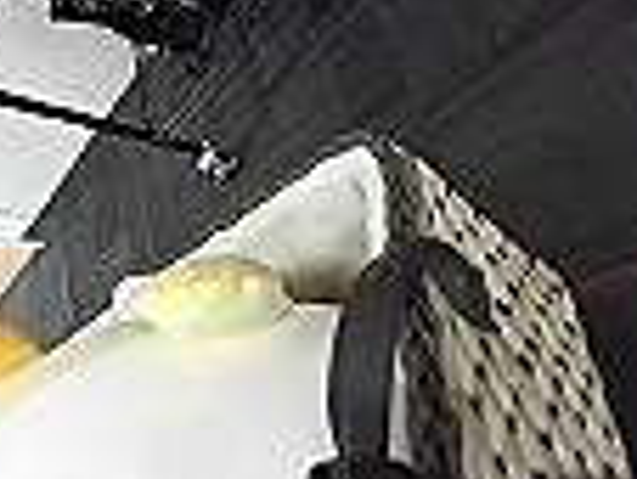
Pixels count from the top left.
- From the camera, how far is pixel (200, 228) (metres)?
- Roughly 1.261 m from the viewpoint.
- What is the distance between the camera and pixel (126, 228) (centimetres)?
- Pixel (126, 228) sits about 153.6 cm away.
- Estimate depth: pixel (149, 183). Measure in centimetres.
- Around 146.4 cm.
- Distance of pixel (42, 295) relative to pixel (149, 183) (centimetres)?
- They're about 96.7 cm apart.
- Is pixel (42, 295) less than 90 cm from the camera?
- No.
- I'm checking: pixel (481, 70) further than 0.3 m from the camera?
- Yes.
